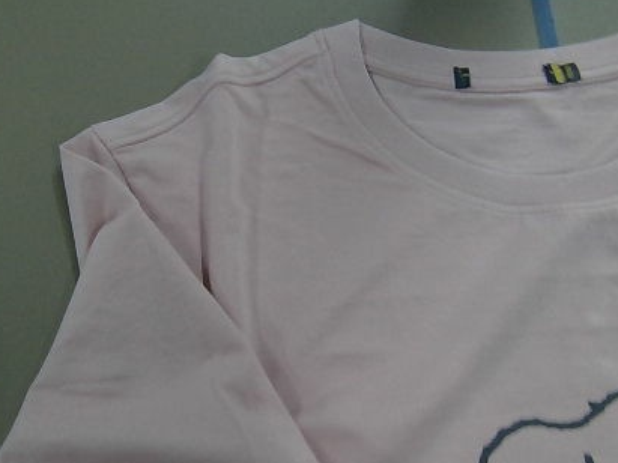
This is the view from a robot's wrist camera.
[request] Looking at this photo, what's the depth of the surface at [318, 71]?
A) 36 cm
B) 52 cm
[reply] A)
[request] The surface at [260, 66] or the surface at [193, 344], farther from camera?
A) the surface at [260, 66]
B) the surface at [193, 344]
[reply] A)
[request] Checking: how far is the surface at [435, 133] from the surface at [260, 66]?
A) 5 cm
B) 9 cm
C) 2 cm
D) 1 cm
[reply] B)
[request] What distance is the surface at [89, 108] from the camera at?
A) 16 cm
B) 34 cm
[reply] B)
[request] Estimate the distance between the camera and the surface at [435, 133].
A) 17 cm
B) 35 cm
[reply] B)
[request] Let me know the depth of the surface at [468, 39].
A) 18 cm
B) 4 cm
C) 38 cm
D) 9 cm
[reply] C)
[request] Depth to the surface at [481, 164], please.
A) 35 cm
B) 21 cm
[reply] A)
